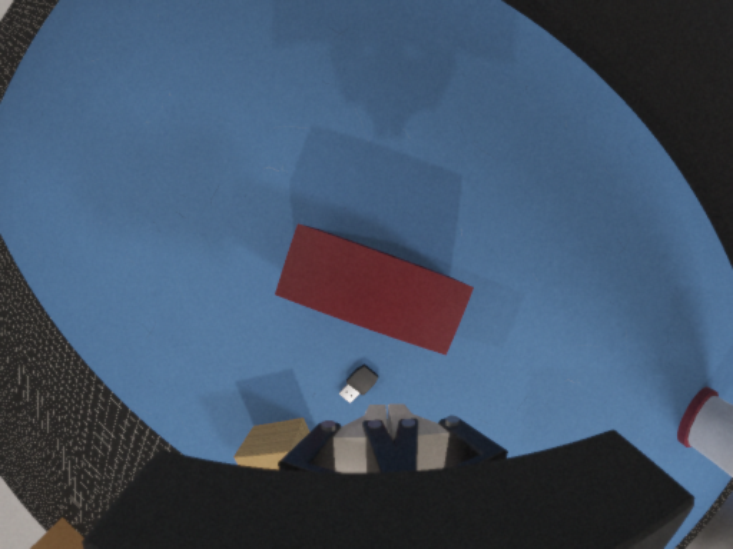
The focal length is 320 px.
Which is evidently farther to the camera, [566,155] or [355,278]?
[566,155]

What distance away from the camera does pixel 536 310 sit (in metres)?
0.230

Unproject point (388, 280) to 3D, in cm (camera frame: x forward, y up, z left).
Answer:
(17.1, -0.4, -1.2)

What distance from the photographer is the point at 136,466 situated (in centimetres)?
99.5

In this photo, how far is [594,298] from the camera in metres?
0.228

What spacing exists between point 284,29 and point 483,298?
0.935 feet

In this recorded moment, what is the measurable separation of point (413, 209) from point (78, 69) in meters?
0.452

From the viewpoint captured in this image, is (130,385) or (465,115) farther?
(130,385)

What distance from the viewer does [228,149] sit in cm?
22.4

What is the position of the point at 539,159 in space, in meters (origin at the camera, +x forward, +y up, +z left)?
(0.218, 0.094, -0.140)

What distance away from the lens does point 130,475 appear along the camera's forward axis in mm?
1005

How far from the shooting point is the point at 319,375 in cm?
24.0

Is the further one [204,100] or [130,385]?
[130,385]

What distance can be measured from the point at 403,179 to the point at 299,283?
11.1 centimetres

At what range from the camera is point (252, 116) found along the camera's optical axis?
0.724 feet

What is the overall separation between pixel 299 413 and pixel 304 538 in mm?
220

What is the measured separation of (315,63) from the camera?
0.215 metres
